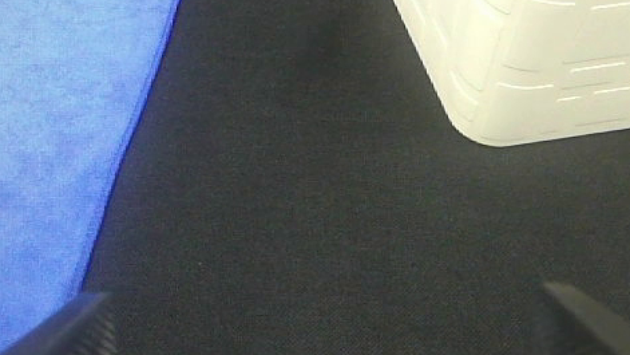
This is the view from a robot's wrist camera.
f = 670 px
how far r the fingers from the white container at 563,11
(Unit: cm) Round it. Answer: Approx. 30 centimetres
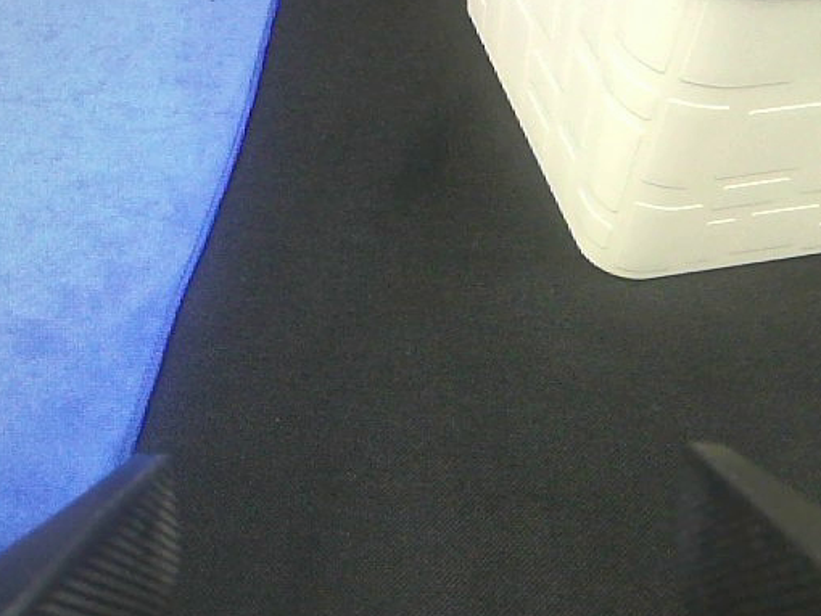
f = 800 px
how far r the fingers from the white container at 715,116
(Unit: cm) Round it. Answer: Approx. 30 centimetres
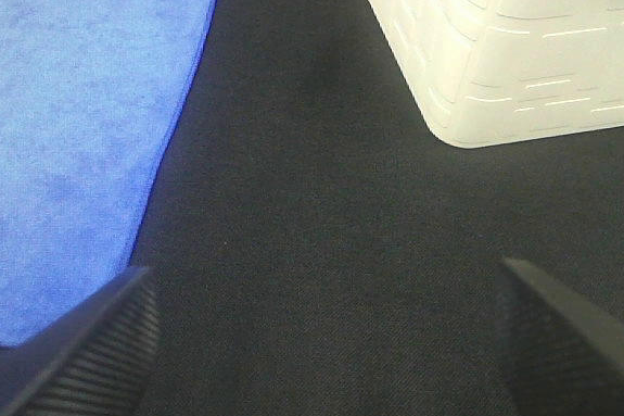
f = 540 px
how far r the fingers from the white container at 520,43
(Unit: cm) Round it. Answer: Approx. 30 centimetres
